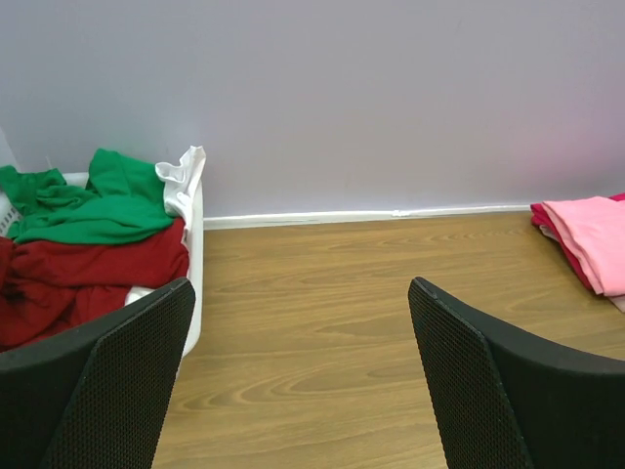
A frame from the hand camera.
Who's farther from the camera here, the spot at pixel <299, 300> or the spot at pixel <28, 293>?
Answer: The spot at pixel <299, 300> is the more distant one.
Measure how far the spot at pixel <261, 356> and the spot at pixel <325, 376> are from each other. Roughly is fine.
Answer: Estimated: 84 millimetres.
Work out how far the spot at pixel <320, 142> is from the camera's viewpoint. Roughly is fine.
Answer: Depth: 633 millimetres.
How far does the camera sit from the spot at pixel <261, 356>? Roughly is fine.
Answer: 477 millimetres from the camera.
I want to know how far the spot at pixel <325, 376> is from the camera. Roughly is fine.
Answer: 460 millimetres, roughly.
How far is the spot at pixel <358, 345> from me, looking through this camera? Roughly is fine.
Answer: Estimated at 499 millimetres.
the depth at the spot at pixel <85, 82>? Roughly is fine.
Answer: It's 511 millimetres away.
